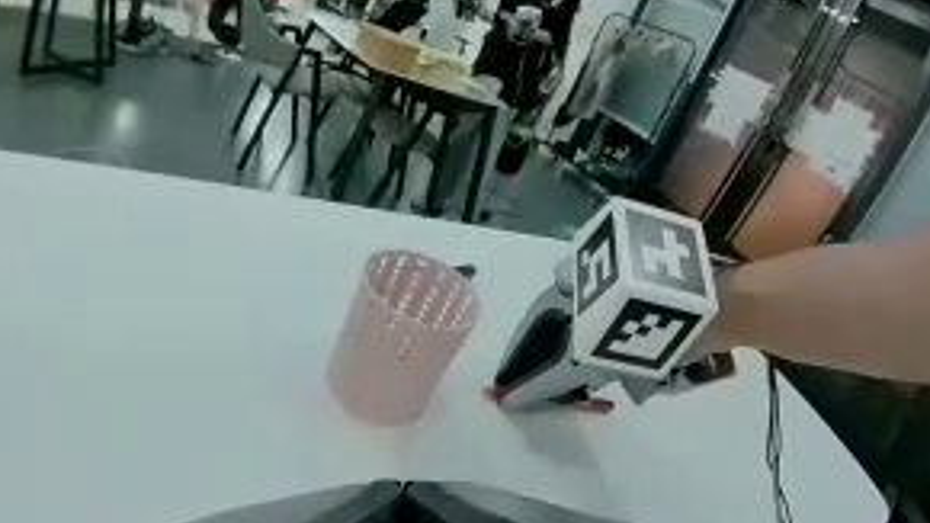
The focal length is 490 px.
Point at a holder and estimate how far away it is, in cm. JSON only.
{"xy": [402, 335], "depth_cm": 30.1}
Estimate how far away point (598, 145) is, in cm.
442.5
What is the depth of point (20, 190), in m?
0.395
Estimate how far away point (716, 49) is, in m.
3.393
